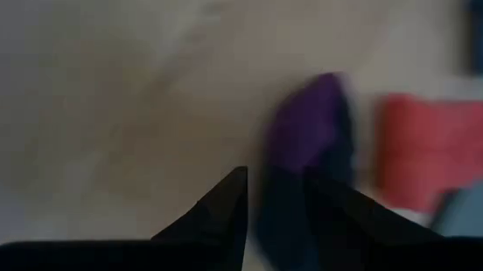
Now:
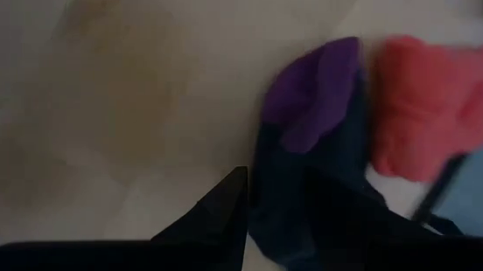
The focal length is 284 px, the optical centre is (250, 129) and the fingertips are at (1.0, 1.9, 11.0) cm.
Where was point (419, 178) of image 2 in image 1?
[416, 209]
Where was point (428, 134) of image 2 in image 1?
[423, 171]
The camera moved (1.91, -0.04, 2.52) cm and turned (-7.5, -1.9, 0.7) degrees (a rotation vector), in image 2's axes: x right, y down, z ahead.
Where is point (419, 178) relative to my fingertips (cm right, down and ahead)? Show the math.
Match in image 1: (416, 209)
Lens distortion: small
Without the rotation = (416, 209) rotated by (7.5, 1.9, -0.7) degrees = (425, 169)
Shift in y = 169 - 178 = -9 px, too small to triangulate
Estimated depth ≈ 13.7 cm
Right of the camera = (x - centre x) × depth / focal length = (419 - 250) × 13.7 / 284 = 8.2 cm
Down from the camera = (y - centre y) × depth / focal length = (178 - 129) × 13.7 / 284 = 2.4 cm
From the fingertips = (right, down, depth) - fingertips = (8.2, 2.4, 13.7) - (1.0, 1.9, 11.0) = (7.2, 0.5, 2.7) cm
Between the fingers? no
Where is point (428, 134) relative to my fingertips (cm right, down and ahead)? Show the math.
Match in image 1: (423, 171)
Lens distortion: small
Without the rotation = (423, 171) rotated by (7.5, 1.9, -0.7) degrees = (435, 132)
Shift in x = 435 - 428 = 7 px, too small to triangulate
Estimated depth ≈ 13.2 cm
Right of the camera = (x - centre x) × depth / focal length = (428 - 250) × 13.2 / 284 = 8.3 cm
Down from the camera = (y - centre y) × depth / focal length = (134 - 129) × 13.2 / 284 = 0.2 cm
From the fingertips = (right, down, depth) - fingertips = (8.3, 0.2, 13.2) - (1.0, 1.9, 11.0) = (7.3, -1.7, 2.2) cm
Between the fingers? no
